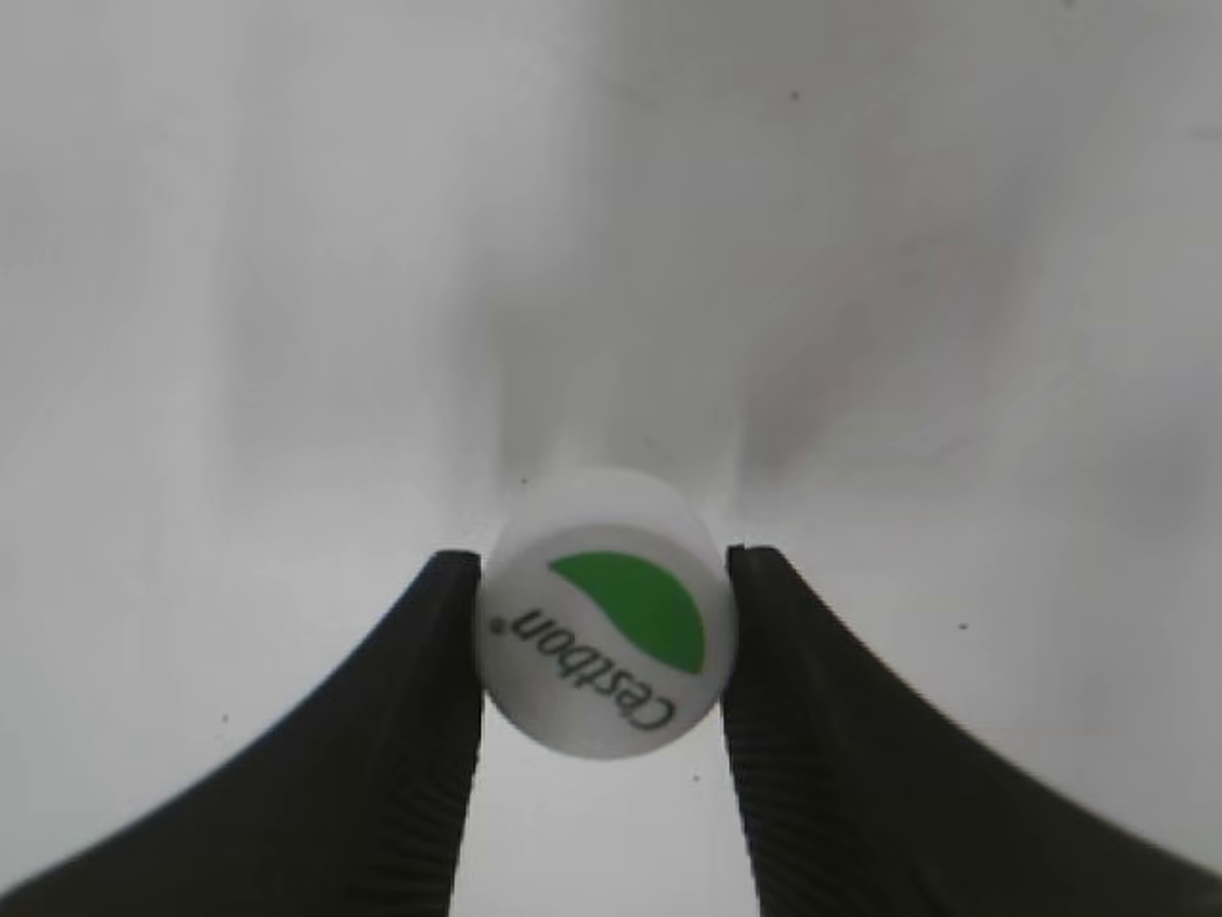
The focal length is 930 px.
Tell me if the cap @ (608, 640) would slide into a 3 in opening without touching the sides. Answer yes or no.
Yes.
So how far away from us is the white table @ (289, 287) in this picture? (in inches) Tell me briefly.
The camera is separated from the white table @ (289, 287) by 5.3 in.
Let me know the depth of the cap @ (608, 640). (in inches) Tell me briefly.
The z-distance from the camera to the cap @ (608, 640) is 4.1 in.
